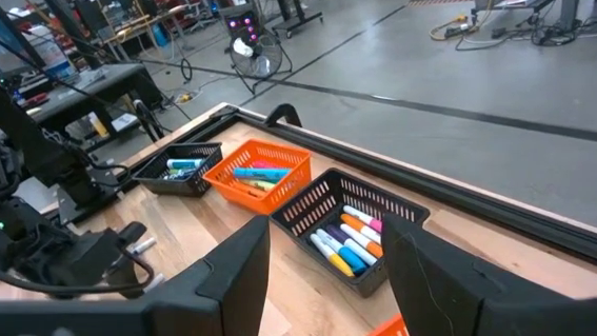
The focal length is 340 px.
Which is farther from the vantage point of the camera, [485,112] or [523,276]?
[485,112]

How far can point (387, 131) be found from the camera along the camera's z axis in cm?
214.8

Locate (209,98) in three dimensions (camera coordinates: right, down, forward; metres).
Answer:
(-0.974, -0.754, 3.683)

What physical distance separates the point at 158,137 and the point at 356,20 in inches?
139.03

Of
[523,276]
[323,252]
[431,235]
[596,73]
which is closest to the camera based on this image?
[431,235]

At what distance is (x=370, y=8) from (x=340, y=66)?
1.778 metres

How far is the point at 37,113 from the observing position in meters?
0.993

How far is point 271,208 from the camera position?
0.468m

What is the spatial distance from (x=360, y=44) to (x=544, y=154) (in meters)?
2.400

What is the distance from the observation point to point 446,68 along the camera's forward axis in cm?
257.9

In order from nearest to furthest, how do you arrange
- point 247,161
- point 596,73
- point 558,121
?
point 247,161 < point 558,121 < point 596,73

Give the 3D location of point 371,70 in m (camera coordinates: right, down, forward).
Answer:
(0.631, -0.855, 2.985)

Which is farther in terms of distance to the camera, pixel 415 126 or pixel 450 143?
pixel 415 126

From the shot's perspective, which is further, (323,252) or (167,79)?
(167,79)

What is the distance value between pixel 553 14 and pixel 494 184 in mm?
2081

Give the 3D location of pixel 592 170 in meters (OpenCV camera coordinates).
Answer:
(1.226, 0.009, 1.433)

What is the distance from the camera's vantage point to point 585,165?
1463mm

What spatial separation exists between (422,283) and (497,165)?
1.790 m

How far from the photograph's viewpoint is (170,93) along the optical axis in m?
4.231

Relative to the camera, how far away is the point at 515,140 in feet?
5.647

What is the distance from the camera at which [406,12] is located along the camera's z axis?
399.2cm

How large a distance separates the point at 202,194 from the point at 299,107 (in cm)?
230.7

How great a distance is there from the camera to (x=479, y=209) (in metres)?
0.379
